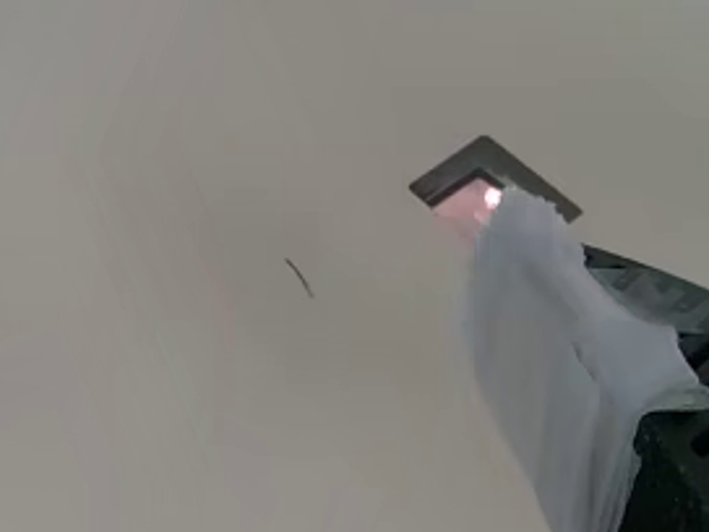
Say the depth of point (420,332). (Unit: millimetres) 437 mm
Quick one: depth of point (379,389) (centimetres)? 42.1 cm
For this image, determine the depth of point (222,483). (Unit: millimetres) 395 mm
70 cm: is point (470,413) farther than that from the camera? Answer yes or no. no
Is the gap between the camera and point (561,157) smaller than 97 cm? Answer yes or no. yes
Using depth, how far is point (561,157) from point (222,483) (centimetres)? 22.2 cm
